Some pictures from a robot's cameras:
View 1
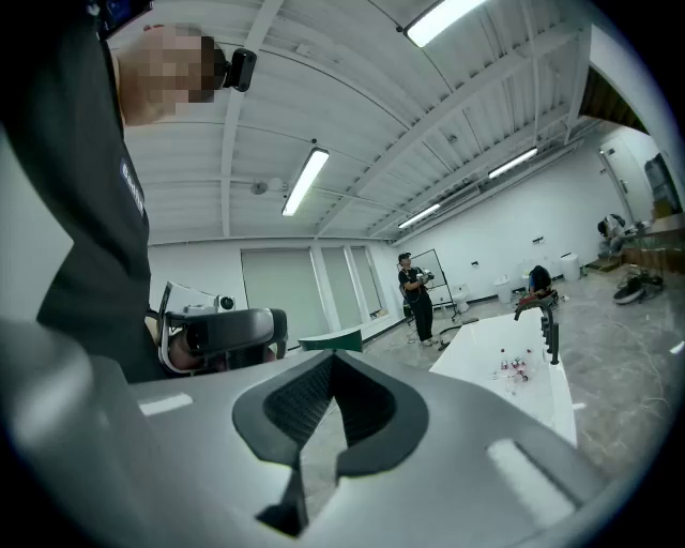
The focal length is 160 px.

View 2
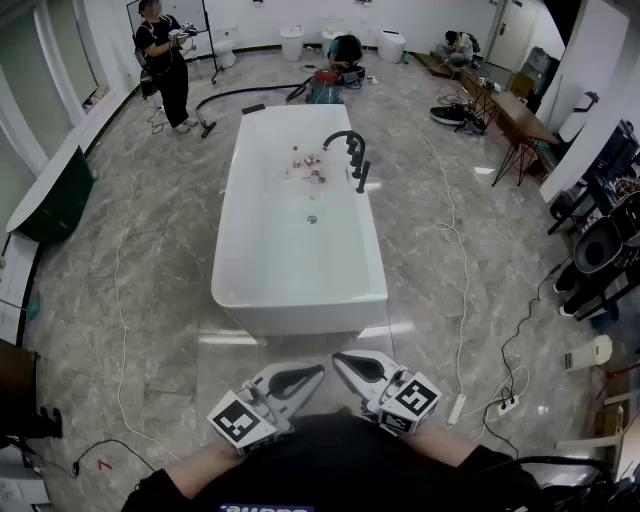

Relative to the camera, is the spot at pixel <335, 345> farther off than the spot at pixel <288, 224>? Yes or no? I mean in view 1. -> no
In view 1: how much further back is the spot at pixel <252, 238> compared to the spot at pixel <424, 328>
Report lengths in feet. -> 2.0 feet
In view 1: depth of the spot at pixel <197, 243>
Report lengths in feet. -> 8.7 feet
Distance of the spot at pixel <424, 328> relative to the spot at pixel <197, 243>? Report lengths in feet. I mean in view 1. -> 15.5 feet
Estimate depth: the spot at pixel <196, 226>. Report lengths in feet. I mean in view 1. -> 7.7 feet
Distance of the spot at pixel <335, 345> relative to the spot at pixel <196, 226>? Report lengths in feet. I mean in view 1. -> 11.1 feet
